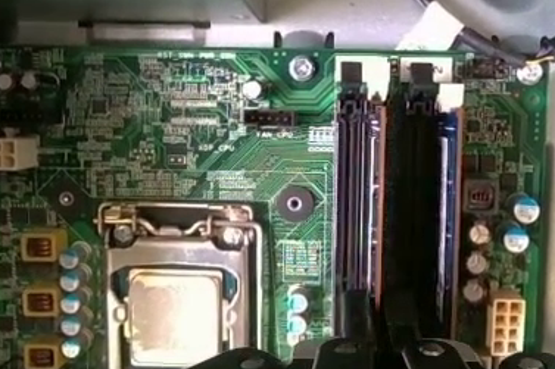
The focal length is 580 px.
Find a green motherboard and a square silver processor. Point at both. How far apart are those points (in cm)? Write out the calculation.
Green motherboard: at (87, 219), depth ≈ 19.0 cm
Square silver processor: at (175, 306), depth ≈ 18.7 cm
Gap in the image plane ≈ 4.1 cm
Depth gap = 19.0 − 18.7 = 0.3 cm
Straight-line distance = √(gap in the image plane² + depth gap²) = √(4.1² + 0.3²) = 4.1 cm
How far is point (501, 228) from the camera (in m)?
0.183
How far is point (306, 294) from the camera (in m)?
0.191
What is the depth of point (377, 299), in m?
0.158
